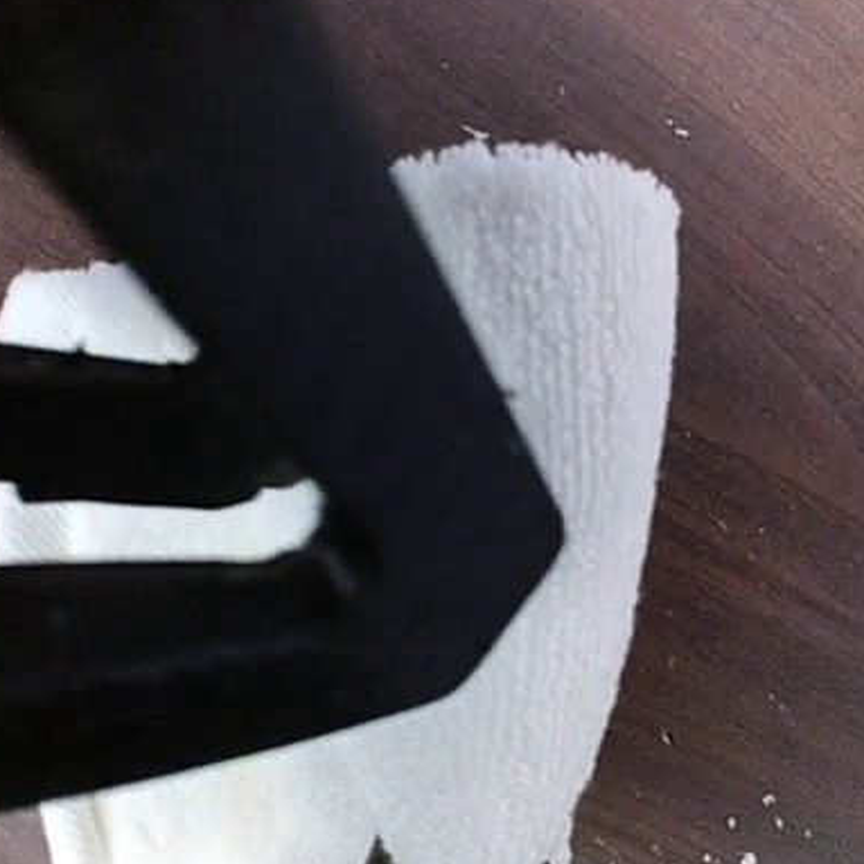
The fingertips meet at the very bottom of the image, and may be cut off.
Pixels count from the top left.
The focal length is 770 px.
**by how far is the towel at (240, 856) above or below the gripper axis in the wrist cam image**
Jog 0.026 metres down.

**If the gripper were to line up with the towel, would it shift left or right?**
That's left.

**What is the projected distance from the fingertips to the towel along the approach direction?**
Close to 0.017 metres.

